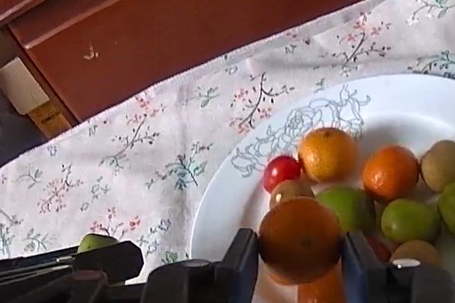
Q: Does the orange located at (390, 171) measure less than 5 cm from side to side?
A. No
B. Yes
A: B
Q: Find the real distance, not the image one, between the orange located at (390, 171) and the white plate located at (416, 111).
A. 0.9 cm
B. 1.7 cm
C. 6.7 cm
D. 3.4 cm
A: C
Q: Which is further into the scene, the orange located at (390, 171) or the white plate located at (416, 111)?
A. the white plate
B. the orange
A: A
